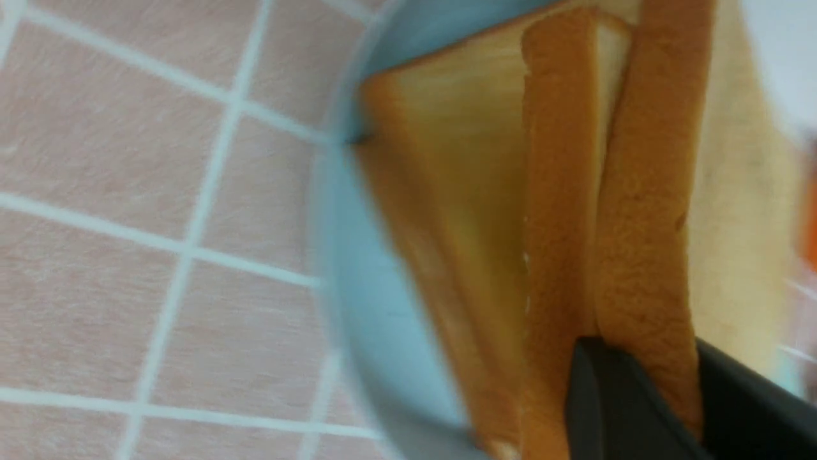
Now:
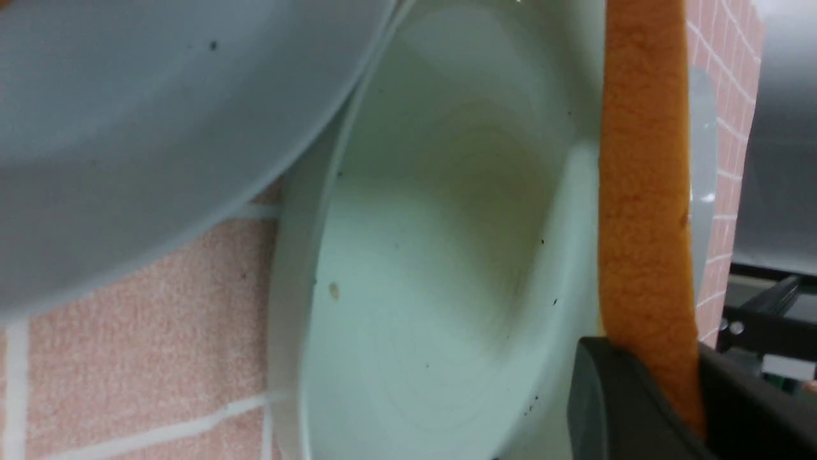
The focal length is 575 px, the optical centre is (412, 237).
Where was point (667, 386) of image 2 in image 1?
on the gripper
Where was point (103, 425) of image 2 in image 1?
out of view
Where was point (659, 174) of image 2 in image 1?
moved
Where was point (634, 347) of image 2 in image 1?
on the gripper
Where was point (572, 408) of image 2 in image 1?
on the gripper
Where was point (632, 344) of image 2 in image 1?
on the gripper
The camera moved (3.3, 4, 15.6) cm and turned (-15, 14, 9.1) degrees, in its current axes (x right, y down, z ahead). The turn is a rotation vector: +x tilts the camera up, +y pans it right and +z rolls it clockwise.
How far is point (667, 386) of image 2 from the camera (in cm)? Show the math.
Same point in image 1: it moves with the camera, so can't triangulate
Depth ~ 10.0 cm
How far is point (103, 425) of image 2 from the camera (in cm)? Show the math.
Same point in image 1: out of view, so can't triangulate
Depth ~ 11.4 cm
